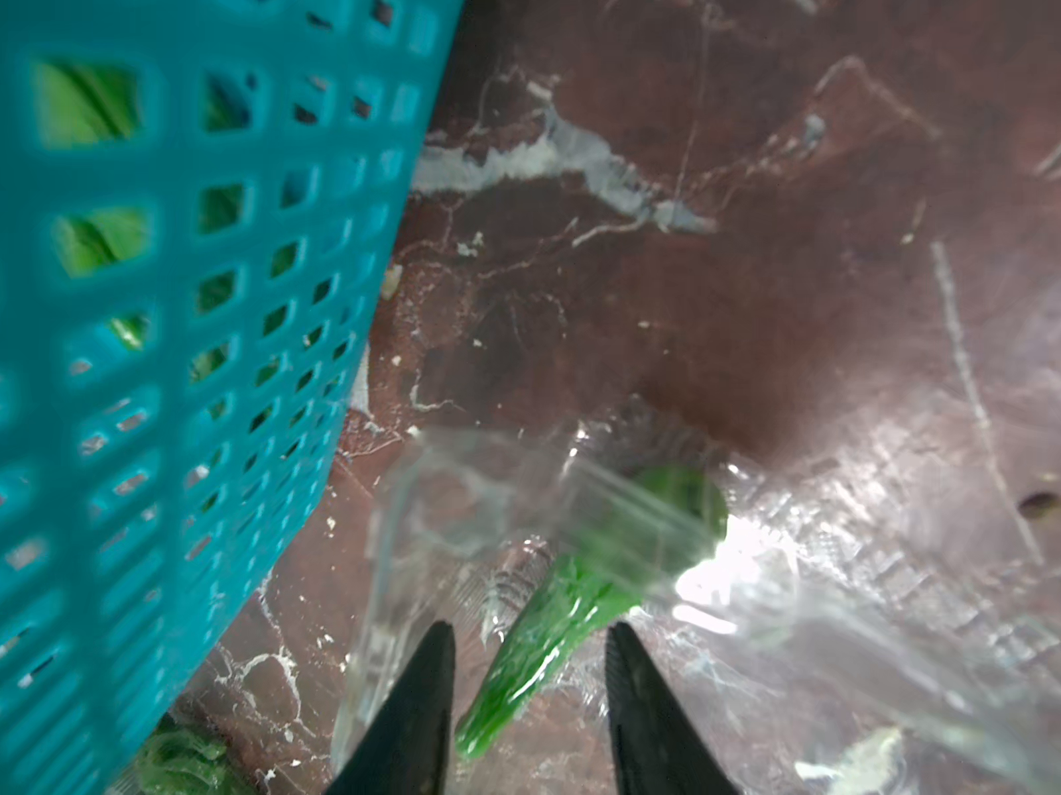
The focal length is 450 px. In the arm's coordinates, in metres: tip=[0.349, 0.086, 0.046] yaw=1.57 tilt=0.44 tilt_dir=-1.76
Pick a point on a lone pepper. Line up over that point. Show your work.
Lone pepper: pixel (543, 654)
Where the gripper would land: (562, 583)
Error right in the picture: about -0.003 m
Error up in the picture: about -0.021 m
Picture right, in the arm's axes = (cos(yaw), sin(yaw)) = (cos(1.57), sin(1.57)) = (0.001, 1.000)
Picture up, in the arm's axes = (-sin(yaw), cos(yaw)) = (-1.000, 0.001)
Move = error right * picture right + error up * picture up = -0.003 * (0.001, 1.000) + (-0.021) * (-1.000, 0.001) = (0.021, -0.003) m
Target = tip + move = (0.349, 0.086) + (0.021, -0.003) = (0.370, 0.083) m
Distance to move = sqrt(0.021^2 + (-0.003)^2) = 0.021 m
Already lined up (within 0.02 m)? 0.021 >= 0.02, so no
